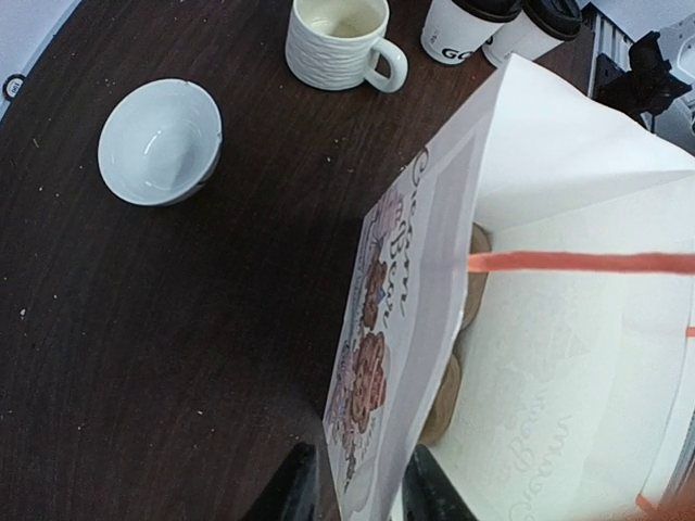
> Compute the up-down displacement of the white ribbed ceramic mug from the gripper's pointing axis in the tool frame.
15.4 cm up
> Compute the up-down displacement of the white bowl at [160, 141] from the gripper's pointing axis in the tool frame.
7.6 cm up
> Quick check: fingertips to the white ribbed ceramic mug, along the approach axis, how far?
27.0 cm
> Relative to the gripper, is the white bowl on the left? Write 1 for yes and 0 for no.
1
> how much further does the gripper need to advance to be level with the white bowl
26.6 cm
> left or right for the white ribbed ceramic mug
left
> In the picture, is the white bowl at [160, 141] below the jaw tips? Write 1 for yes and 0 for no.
0
